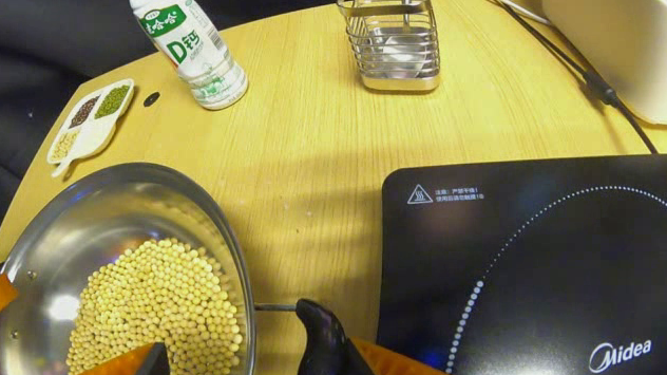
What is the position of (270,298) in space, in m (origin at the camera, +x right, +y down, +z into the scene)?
(-0.041, 0.088, 0.222)

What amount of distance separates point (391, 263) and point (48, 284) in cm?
29.3

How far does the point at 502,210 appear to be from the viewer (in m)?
0.17

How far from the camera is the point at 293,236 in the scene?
24.8 cm

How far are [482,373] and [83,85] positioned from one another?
0.81 metres

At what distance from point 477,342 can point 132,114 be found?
0.49 m

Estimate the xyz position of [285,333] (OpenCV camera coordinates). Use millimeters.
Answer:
(-27, 109, 204)

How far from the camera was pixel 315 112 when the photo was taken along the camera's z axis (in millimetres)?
320

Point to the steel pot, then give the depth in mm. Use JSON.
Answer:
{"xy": [67, 277], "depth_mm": 225}

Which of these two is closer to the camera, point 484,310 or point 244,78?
point 484,310

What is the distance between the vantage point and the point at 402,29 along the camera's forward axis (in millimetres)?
250

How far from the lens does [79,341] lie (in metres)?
0.20

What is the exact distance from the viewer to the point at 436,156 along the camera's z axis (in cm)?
26.1

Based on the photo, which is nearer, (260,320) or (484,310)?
(484,310)

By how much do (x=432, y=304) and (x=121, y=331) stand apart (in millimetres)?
222

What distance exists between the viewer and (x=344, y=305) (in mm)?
211

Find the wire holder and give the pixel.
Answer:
(394, 39)

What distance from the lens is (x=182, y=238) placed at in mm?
232
